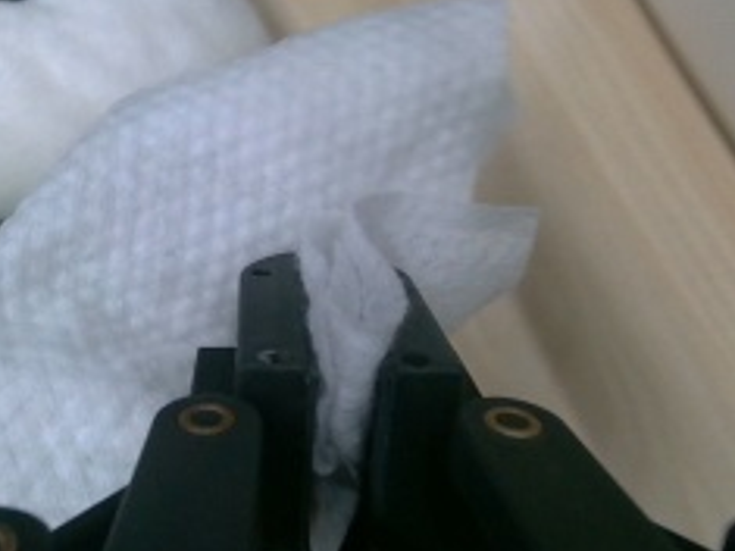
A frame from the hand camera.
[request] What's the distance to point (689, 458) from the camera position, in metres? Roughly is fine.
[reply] 0.22m from the camera.
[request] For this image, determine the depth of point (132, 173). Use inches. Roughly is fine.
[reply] That's 5in.
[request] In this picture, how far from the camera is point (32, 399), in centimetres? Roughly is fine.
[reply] About 10cm.
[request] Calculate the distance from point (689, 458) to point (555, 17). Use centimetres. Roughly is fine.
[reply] Approximately 15cm.
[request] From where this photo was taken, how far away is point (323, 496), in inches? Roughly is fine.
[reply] Depth: 3in.
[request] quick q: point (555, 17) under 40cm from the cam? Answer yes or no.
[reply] Yes
